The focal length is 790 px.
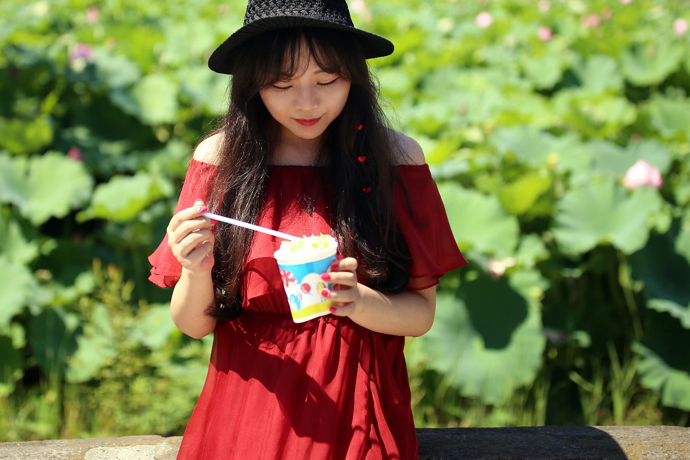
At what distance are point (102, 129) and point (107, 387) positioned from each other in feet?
5.88

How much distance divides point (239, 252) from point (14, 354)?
173cm

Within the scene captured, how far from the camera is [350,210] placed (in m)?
1.29

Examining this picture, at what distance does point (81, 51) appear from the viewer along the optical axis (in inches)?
160

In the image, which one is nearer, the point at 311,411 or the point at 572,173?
the point at 311,411

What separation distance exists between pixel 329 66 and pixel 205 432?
64 cm

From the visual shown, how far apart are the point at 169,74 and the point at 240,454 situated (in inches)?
141

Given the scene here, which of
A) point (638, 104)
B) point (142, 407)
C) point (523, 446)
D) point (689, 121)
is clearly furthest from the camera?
point (638, 104)

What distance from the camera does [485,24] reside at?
20.3ft

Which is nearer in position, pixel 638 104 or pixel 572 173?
pixel 572 173

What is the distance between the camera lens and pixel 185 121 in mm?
4023

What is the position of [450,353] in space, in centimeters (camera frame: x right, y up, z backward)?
(34, -39, -259)

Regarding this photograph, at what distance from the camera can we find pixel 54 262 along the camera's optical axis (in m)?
3.09

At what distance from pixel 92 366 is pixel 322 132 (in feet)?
5.53

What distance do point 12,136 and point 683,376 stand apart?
9.15ft

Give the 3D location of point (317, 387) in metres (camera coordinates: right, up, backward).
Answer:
(-0.05, -0.25, -1.27)

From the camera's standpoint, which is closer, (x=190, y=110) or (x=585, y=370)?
(x=585, y=370)

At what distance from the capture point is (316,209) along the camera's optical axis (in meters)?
1.32

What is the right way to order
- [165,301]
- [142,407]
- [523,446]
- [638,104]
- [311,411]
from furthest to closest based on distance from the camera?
1. [638,104]
2. [165,301]
3. [142,407]
4. [523,446]
5. [311,411]

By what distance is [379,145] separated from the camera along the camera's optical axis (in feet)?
4.31

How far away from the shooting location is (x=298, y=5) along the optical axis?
1165mm

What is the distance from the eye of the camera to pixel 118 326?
8.61ft

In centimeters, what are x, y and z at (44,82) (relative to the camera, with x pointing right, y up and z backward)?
(-155, 76, -396)
